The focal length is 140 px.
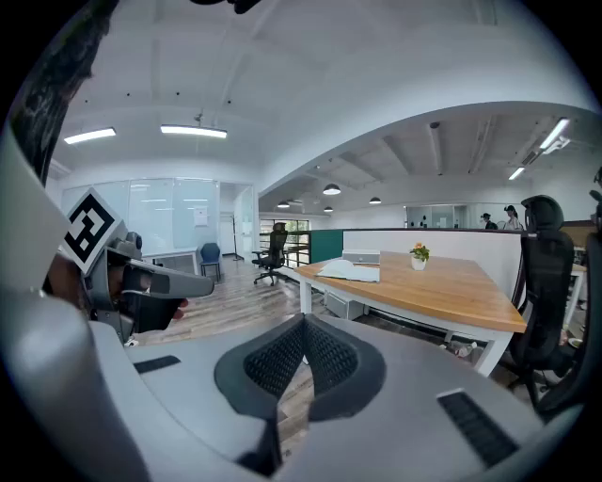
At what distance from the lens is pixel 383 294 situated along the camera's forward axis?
0.460 m

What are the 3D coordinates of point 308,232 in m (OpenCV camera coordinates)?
(0.070, -0.192, 2.329)

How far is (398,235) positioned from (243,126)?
3766mm

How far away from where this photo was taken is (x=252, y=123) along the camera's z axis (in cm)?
260.1

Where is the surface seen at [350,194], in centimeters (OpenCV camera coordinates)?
(217.0, -235.0, 640.1)

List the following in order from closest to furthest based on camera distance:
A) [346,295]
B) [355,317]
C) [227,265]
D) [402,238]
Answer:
[346,295], [402,238], [355,317], [227,265]

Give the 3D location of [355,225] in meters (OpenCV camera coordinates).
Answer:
(2.413, -0.878, 6.585)

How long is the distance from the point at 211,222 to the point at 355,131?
3540mm

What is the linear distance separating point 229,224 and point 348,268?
494.9cm

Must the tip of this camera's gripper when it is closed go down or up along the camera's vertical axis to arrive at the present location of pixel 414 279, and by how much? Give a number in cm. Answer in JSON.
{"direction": "down", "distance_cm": 11.3}

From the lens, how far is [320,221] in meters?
6.499

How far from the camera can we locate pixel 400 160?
12.918 feet

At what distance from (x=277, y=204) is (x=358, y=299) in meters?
5.641

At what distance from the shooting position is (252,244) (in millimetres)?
3997

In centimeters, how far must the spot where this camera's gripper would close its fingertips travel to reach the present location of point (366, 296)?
48.3

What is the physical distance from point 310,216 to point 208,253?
4.538 meters

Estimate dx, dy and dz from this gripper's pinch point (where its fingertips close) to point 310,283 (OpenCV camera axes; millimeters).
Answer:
(41, 173, 678)

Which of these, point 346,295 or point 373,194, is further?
point 373,194

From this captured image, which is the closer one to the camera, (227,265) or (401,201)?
(227,265)

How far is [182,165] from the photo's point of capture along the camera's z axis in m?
2.515

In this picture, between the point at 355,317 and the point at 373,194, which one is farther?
the point at 373,194

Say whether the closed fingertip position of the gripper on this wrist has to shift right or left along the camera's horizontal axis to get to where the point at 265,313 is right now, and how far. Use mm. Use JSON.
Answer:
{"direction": "left", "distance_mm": 493}

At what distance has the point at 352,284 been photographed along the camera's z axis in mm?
564

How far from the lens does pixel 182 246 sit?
9.026ft

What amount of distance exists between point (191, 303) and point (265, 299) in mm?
1187

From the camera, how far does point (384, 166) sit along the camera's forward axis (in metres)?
4.470

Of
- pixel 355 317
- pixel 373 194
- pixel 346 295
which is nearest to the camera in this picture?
pixel 346 295
